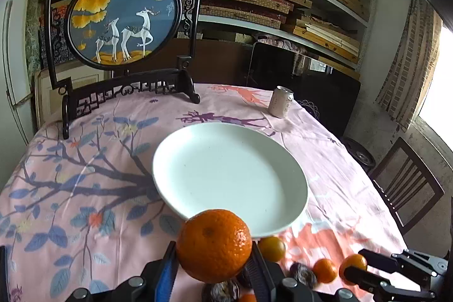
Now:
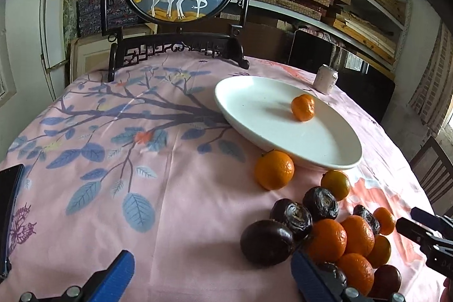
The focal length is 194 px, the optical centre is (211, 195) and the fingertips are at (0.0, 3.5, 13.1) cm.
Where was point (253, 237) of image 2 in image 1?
out of view
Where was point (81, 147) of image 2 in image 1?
[47, 231]
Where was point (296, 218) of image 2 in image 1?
[222, 295]
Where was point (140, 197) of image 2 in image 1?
[100, 283]
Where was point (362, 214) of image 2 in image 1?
[295, 275]
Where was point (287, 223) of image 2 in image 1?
out of view
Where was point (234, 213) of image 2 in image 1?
[174, 289]
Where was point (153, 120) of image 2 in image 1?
[103, 197]
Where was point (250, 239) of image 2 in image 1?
out of view
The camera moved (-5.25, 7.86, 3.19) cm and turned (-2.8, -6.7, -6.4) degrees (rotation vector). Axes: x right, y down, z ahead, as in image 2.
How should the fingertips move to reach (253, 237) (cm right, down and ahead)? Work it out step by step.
Match in image 1: out of view, so can't triangulate
Depth by eye ~ 13.4 cm
Right of the camera = (x - centre x) * depth / focal length = (253 - 211) * 13.4 / 194 = 2.9 cm
Down from the camera = (y - centre y) * depth / focal length = (237 - 195) * 13.4 / 194 = 2.9 cm
From the fingertips = (right, down, depth) - fingertips = (2.9, 2.9, 13.4) - (0.0, 3.5, 13.1) = (2.9, -0.6, 0.3) cm
If I closed now, would that point be between the fingertips? maybe
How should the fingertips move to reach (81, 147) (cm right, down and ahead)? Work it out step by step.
Match in image 1: (47, 231)
Lens distortion: too large to triangulate
Depth by eye ~ 20.8 cm
Right of the camera ~ -17.3 cm
Down from the camera ~ -6.4 cm
From the fingertips = (right, down, depth) - fingertips = (-17.3, -6.4, 20.8) - (0.0, 3.5, 13.1) = (-17.3, -9.9, 7.7) cm
If I closed now, would that point be between the fingertips? no
